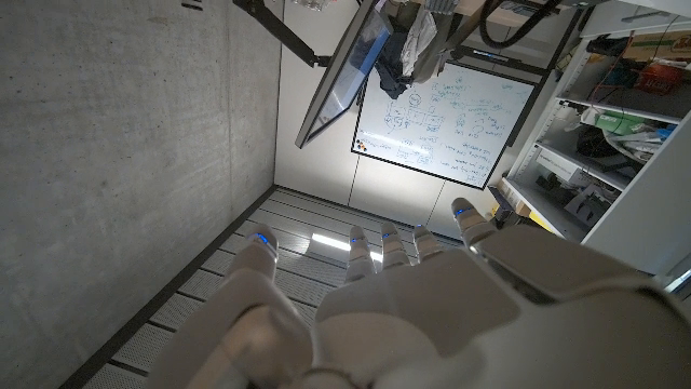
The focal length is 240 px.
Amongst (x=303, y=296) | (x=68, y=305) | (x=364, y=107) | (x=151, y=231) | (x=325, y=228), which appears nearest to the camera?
(x=68, y=305)

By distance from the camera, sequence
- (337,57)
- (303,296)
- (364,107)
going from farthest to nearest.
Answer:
(364,107)
(303,296)
(337,57)

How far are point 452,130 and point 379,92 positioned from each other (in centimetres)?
65.0

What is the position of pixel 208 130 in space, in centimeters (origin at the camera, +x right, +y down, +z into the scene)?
(-85.6, -43.6, 148.8)

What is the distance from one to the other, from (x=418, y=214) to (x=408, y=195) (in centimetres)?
23.7

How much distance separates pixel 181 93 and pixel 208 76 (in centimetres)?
22.4

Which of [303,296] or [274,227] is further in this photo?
[274,227]

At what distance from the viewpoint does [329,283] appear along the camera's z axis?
175.5 cm

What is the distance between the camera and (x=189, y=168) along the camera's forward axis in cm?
140.0

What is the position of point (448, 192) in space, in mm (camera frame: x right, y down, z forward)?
(1024, -126, 2404)

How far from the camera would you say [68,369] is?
977 millimetres

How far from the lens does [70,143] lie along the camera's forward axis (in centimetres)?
81.5

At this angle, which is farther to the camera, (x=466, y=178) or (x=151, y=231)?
(x=466, y=178)

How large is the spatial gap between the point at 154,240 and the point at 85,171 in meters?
0.484

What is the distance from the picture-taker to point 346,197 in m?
2.655

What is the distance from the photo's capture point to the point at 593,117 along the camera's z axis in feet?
4.745

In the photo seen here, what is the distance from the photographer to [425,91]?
183.2 cm

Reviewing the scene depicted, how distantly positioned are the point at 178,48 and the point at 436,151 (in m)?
1.813

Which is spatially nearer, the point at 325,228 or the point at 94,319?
the point at 94,319

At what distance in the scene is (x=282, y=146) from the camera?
255.5 cm

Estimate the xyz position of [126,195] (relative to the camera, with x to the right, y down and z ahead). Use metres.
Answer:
(-0.970, -0.046, 1.057)

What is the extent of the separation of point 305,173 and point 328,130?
52.2 cm

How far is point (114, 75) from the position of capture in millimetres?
908
